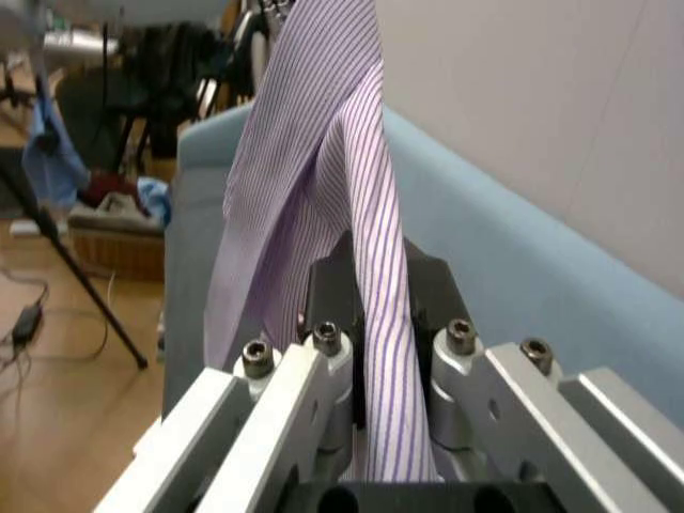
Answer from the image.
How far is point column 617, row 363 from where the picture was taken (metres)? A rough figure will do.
0.53
